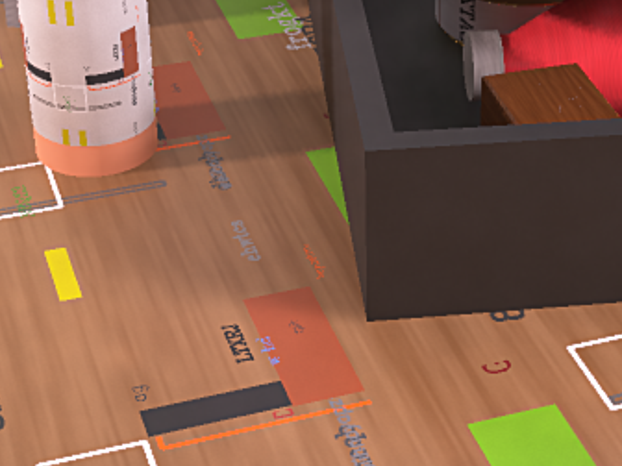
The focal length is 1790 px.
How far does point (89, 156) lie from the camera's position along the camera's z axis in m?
0.762

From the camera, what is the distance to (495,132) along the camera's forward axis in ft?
2.110

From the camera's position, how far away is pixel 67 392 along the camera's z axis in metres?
0.646

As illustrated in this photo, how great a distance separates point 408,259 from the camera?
66.2 centimetres

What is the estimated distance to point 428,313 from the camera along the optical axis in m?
0.676

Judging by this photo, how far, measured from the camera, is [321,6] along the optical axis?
808 mm
